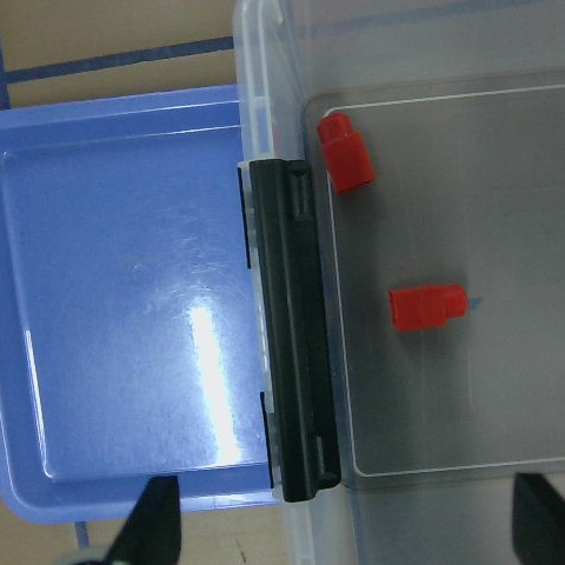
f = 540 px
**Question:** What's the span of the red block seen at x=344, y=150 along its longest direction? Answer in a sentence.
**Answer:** It's about 0.058 meters long.

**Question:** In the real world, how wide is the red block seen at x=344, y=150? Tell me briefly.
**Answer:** The red block seen at x=344, y=150: about 0.032 meters.

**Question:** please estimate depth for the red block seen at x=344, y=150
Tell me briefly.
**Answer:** 0.410 meters, roughly.

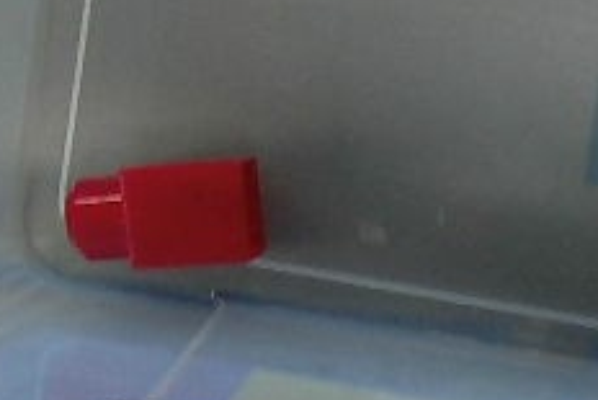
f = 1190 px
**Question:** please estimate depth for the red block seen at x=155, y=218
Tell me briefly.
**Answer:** 0.356 meters, roughly.

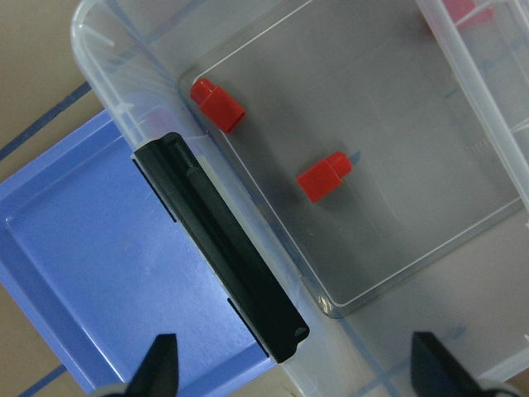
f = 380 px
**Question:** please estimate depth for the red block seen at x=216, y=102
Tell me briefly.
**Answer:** 0.388 meters, roughly.

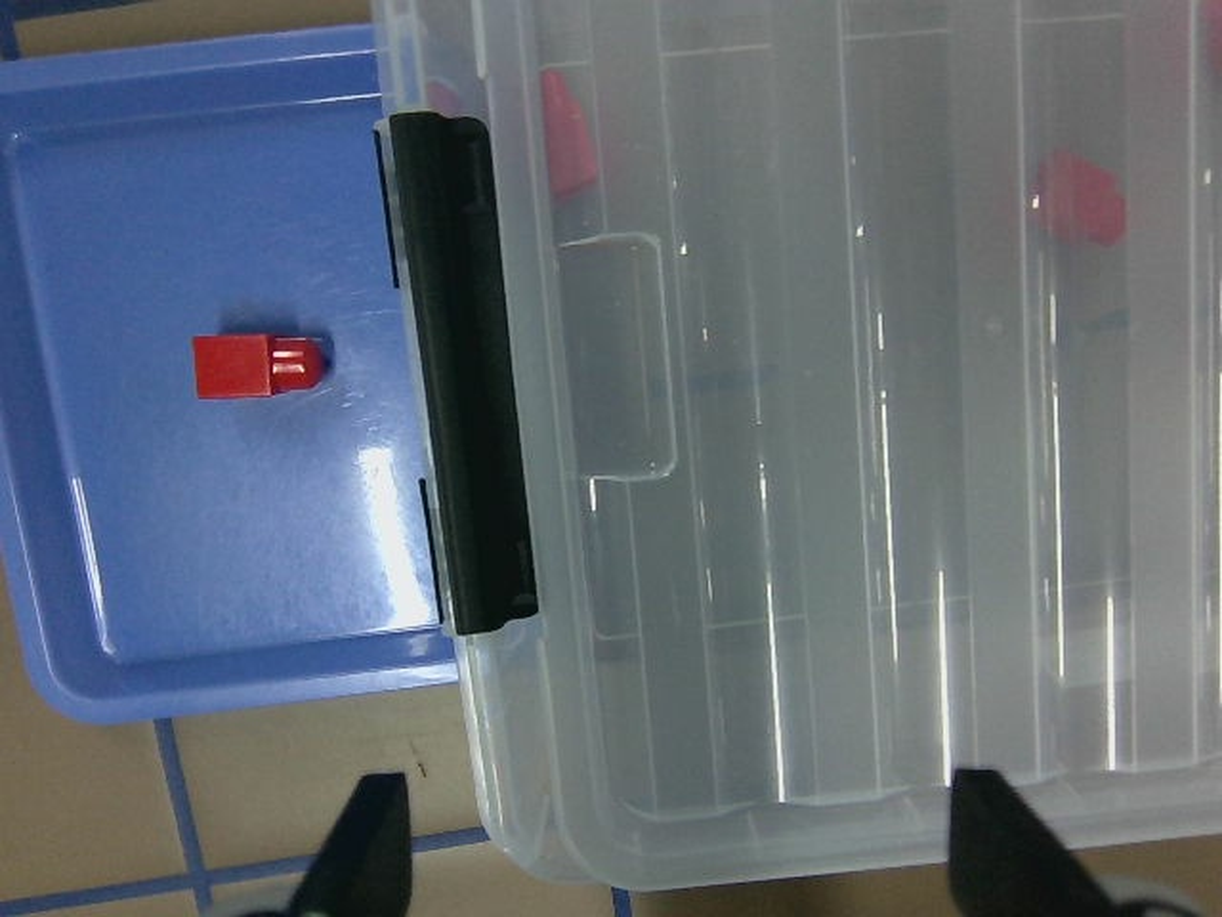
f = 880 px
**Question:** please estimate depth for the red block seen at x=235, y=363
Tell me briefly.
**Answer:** 0.437 meters, roughly.

